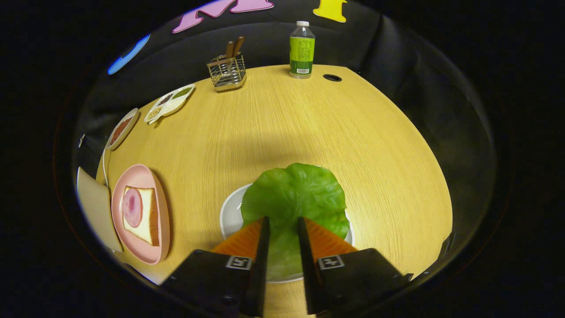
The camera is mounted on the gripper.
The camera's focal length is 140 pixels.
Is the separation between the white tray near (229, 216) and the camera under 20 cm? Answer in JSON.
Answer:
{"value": true}
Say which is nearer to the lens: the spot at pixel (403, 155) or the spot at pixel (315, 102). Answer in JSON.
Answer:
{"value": "spot at pixel (403, 155)"}
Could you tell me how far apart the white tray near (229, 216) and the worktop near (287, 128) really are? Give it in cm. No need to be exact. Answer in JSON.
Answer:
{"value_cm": 18}
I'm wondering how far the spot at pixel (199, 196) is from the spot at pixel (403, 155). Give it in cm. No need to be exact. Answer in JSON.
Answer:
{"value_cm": 37}
